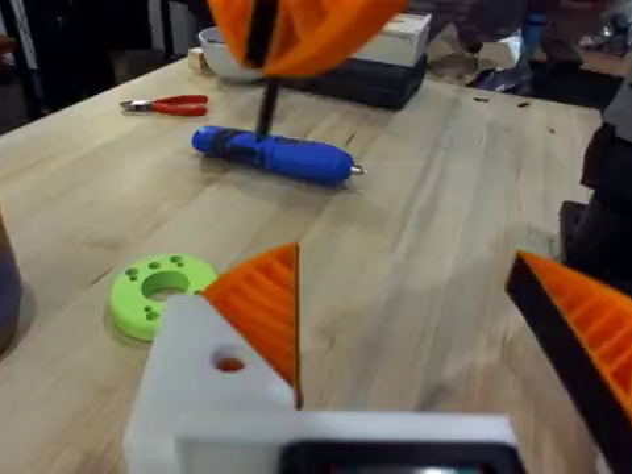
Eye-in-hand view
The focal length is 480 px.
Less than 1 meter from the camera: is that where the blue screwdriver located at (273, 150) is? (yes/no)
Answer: yes
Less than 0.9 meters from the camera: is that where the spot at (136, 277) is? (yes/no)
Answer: yes
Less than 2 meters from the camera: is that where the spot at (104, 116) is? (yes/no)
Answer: yes
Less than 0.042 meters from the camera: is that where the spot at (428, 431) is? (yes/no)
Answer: no
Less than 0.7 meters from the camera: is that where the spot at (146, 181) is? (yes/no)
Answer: yes
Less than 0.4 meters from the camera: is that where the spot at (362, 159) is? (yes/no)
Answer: no
